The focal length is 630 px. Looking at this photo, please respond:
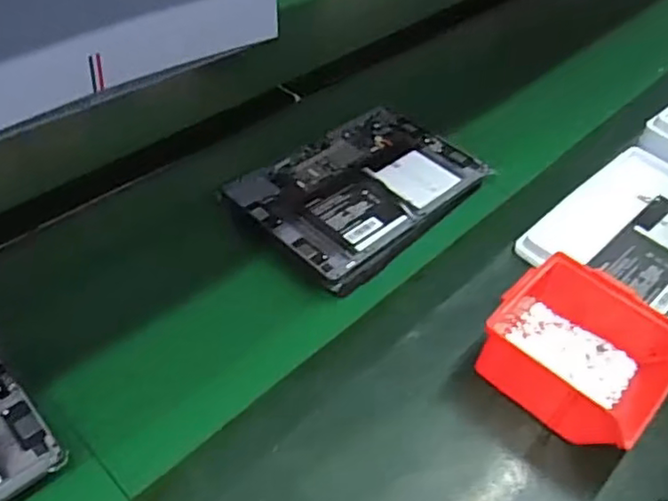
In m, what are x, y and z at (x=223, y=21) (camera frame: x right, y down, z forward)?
(-0.118, -0.244, 0.672)

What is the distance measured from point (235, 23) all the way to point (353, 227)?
0.263m

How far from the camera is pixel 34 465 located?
43.8cm

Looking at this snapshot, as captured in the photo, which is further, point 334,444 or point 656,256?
point 656,256

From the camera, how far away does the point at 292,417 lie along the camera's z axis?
1.672 feet

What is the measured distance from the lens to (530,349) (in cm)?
55.5

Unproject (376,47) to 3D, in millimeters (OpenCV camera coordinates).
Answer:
(67, -320, 994)

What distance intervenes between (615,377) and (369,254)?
0.789 feet

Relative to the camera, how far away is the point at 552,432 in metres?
0.503

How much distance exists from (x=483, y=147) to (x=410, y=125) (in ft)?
0.398

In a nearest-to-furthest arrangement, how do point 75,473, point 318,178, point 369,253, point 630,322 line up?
point 75,473, point 630,322, point 369,253, point 318,178

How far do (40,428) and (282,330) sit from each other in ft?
0.687

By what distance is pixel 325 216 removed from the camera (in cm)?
64.3

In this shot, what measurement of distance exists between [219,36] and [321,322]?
0.332m

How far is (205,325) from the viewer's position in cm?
56.8

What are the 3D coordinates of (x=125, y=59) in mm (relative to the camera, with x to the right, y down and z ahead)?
(-201, -185, 608)

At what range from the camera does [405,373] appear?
21.19 inches

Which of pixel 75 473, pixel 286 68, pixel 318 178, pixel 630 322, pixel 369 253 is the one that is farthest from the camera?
pixel 286 68

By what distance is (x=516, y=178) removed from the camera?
0.763 metres

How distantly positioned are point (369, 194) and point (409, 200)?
43 mm

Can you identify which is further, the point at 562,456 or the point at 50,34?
the point at 50,34

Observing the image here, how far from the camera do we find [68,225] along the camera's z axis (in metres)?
0.643

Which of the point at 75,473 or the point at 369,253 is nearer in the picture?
the point at 75,473
